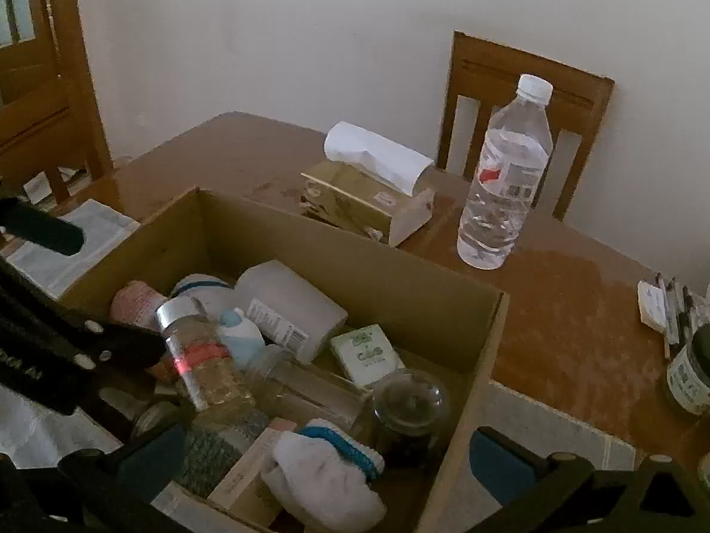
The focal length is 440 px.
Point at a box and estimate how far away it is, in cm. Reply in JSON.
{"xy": [342, 195], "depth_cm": 47.3}
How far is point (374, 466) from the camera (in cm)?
26.9
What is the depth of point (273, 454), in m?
0.258
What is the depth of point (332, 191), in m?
0.479
